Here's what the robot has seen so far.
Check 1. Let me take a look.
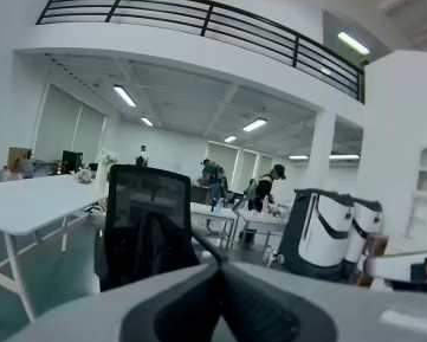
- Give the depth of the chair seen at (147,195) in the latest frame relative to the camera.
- Its depth is about 0.94 m.
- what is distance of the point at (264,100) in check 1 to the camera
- Approximately 3.32 m.
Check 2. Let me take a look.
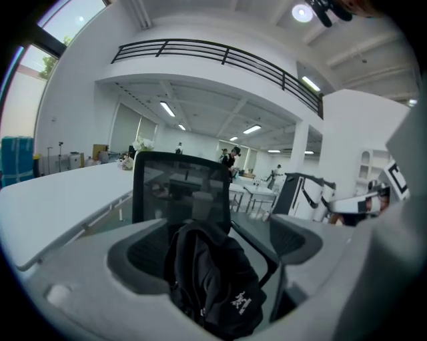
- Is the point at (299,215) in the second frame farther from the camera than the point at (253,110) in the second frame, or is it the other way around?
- The point at (253,110) in the second frame, it's more distant.
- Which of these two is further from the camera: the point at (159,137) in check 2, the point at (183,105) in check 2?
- The point at (159,137) in check 2 is the farther one.
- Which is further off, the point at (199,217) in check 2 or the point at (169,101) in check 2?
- The point at (169,101) in check 2 lies farther out.
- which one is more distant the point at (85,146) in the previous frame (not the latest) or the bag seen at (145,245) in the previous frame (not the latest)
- The point at (85,146) in the previous frame (not the latest) lies farther out.
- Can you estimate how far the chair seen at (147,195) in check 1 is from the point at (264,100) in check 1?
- ~3.14 m
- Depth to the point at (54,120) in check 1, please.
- I'd say 3.40 m.
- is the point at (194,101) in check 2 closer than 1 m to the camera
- nope
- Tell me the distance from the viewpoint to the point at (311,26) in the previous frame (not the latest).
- The depth is 2.59 m.
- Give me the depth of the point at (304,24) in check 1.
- Estimated at 2.56 m.
